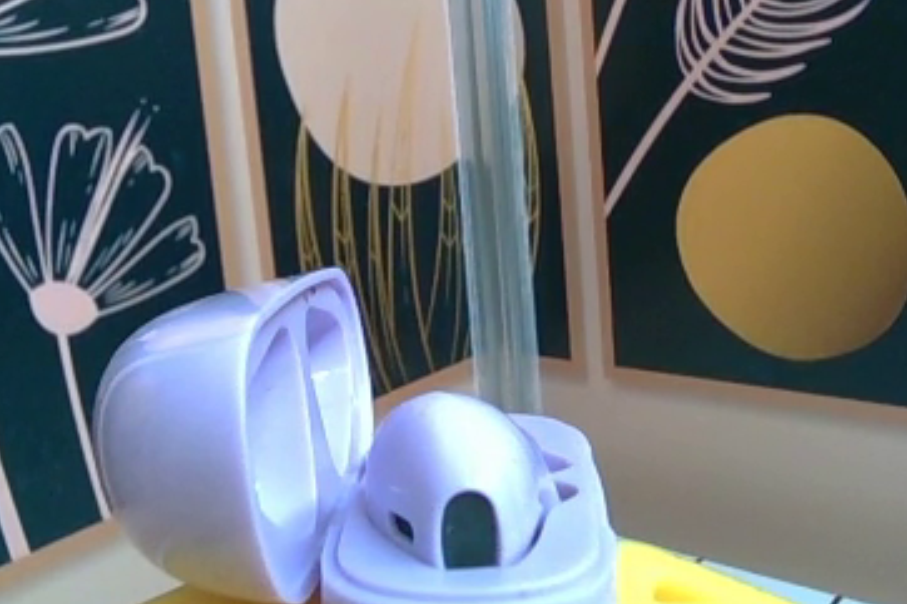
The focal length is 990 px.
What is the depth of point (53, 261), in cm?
56.8
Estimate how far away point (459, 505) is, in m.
0.062
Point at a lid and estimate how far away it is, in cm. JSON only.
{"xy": [234, 424], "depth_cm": 6.4}
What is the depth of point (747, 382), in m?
0.756
